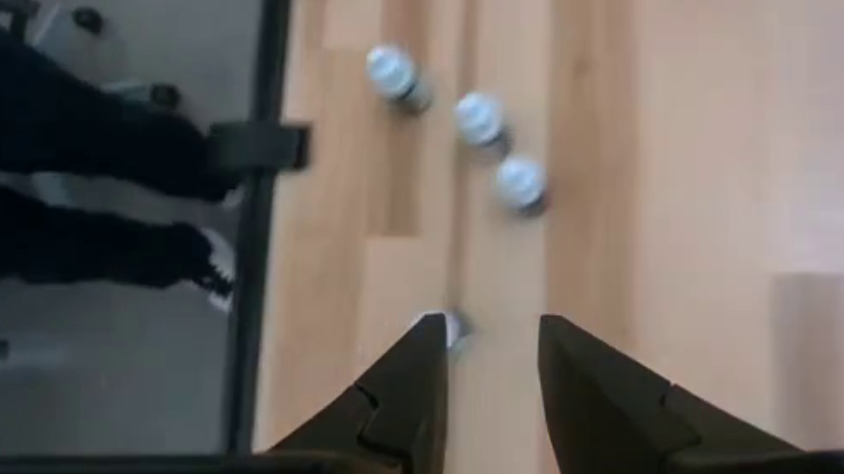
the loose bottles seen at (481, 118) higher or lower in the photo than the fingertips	higher
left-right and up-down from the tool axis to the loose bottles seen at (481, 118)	right 0.6 centimetres, up 2.3 centimetres
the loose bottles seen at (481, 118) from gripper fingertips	13.1 centimetres
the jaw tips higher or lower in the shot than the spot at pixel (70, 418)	higher
